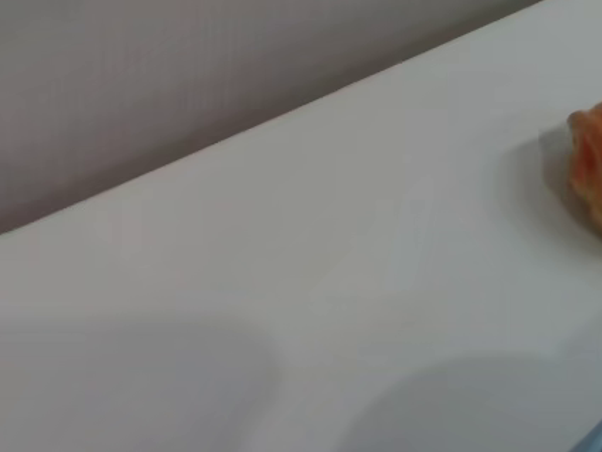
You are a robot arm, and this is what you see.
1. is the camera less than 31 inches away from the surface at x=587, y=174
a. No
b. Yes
b
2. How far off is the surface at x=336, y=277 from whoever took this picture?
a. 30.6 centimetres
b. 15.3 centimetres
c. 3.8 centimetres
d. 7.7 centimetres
a
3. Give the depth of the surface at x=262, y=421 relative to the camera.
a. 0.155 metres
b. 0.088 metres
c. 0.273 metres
c
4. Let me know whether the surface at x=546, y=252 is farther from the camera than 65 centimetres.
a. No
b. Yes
a
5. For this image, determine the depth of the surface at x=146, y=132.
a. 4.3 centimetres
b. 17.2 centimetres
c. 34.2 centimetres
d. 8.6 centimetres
c
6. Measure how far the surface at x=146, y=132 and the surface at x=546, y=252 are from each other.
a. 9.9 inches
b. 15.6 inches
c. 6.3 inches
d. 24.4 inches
c
